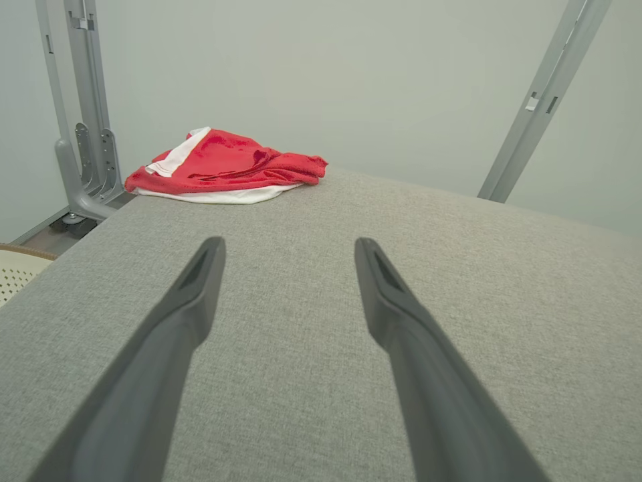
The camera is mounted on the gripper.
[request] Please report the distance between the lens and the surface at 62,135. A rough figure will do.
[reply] 65 cm
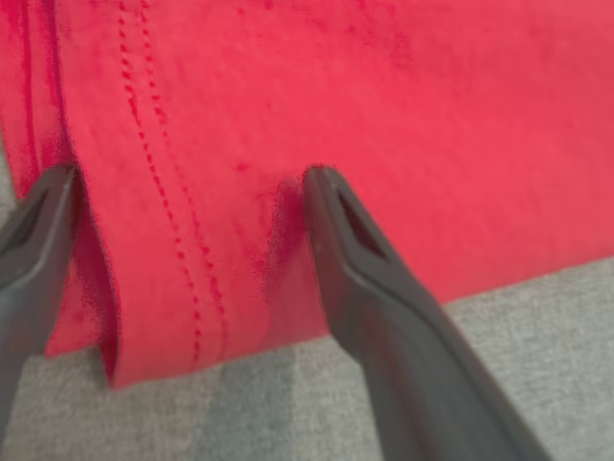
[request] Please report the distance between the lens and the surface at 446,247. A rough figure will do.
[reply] 13 cm
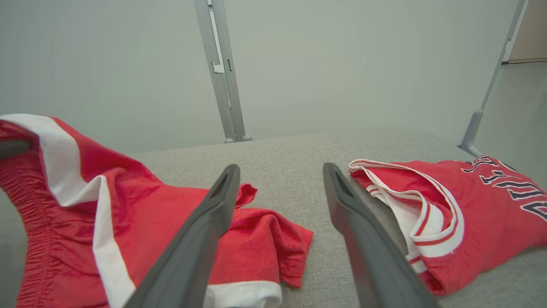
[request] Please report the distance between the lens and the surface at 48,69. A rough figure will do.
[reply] 60 cm
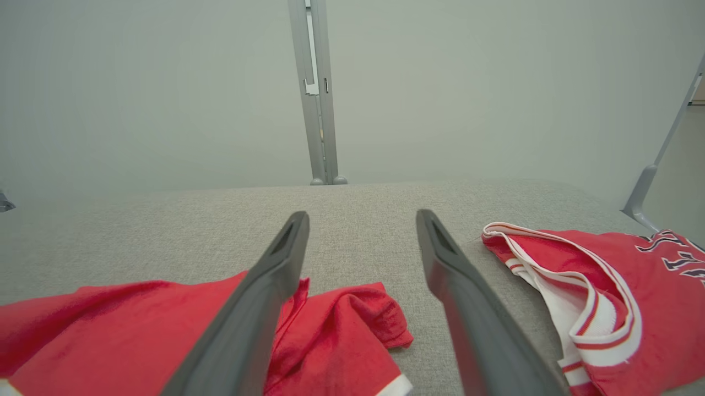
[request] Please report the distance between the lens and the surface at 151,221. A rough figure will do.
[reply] 37 cm
